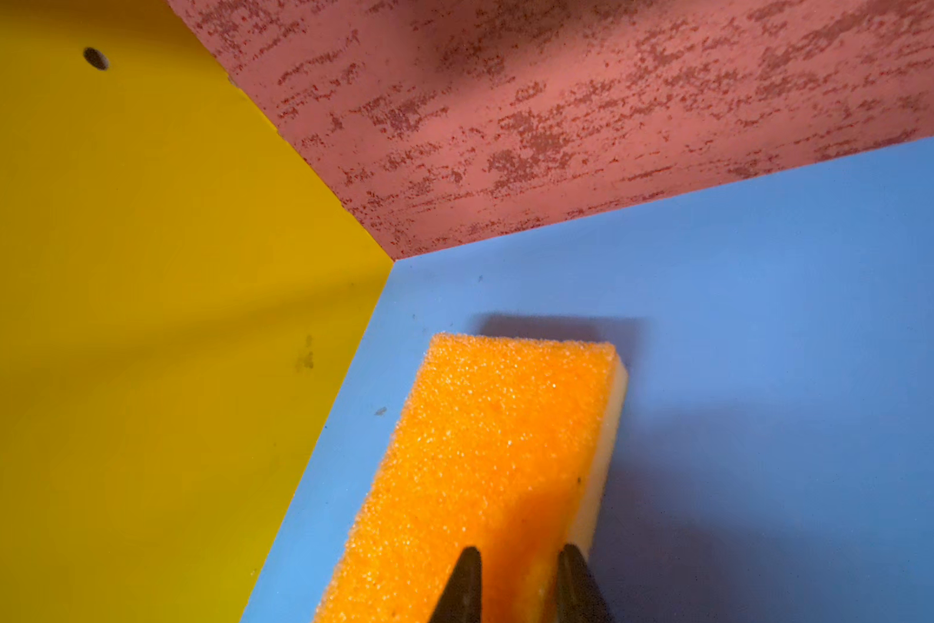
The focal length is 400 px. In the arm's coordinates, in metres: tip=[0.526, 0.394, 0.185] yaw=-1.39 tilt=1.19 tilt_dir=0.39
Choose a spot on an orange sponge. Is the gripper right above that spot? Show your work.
Orange sponge: at (492, 475)
Where the gripper would land: (509, 571)
Gap right in the image ≈ -0.005 m
Gap up in the image ≈ 0.022 m
Image right, in the arm's axes = (cos(yaw), sin(yaw)) = (cos(-1.39), sin(-1.39)) = (0.180, -0.984)
Image up, in the arm's axes = (-sin(yaw), cos(yaw)) = (0.984, 0.180)
Move = gap right × image right + gap up × image up = -0.005 × (0.180, -0.984) + 0.022 × (0.984, 0.180) = (0.021, 0.009) m
New position = tip + move = (0.526, 0.394) + (0.021, 0.009) = (0.547, 0.403) m
Distance to move = √(0.021² + 0.009²) = 0.023 m
Lined up (within 0.02 m)? 0.023 ≥ 0.02, so no
